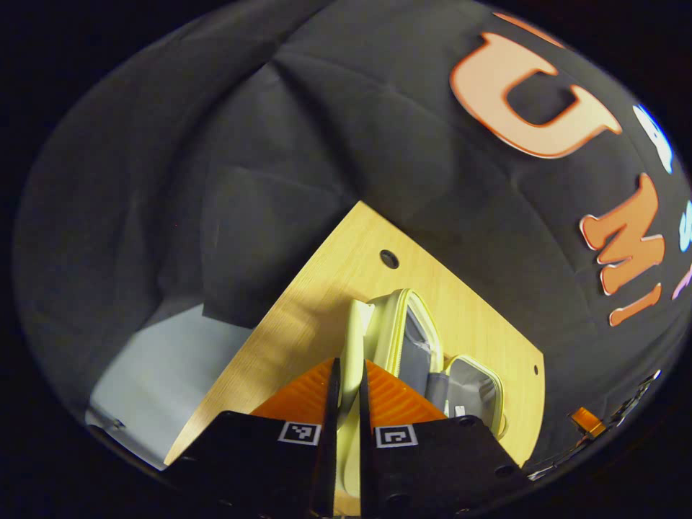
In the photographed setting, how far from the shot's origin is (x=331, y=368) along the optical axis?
0.421 ft

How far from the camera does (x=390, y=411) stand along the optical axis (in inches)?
3.31

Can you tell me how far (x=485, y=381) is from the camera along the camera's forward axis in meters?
0.359

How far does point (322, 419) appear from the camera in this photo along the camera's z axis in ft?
0.252

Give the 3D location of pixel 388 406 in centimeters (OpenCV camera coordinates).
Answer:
(2.0, 8.1, 8.9)

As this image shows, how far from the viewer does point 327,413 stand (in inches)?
3.21

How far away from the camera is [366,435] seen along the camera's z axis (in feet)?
0.219

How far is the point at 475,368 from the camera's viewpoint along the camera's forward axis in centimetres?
35.3

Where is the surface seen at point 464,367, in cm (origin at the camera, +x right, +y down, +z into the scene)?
(22.5, 23.3, 35.3)

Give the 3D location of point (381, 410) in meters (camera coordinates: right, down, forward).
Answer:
(0.016, 0.081, 0.086)

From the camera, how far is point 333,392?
0.101m

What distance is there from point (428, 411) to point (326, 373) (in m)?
0.066

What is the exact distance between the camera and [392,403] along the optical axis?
9.2 centimetres

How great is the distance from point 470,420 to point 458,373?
0.380m
